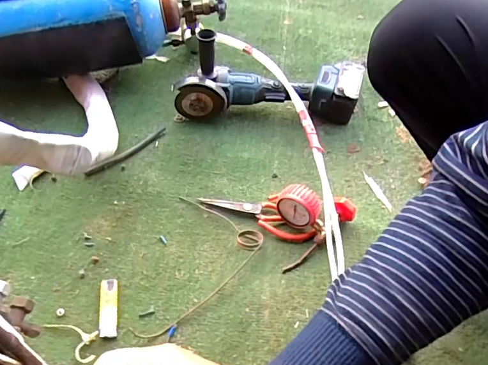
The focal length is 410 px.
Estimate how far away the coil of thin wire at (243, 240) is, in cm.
61.7
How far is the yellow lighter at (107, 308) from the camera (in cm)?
59.0
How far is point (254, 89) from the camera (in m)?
0.75
